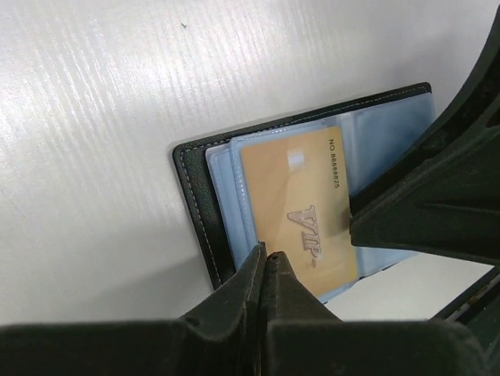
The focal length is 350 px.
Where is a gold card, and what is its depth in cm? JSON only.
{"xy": [295, 175], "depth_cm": 16.7}
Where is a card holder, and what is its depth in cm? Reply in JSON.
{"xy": [197, 180], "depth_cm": 15.1}
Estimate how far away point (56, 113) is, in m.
0.12
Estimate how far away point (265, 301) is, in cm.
9.0
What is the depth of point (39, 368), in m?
0.03
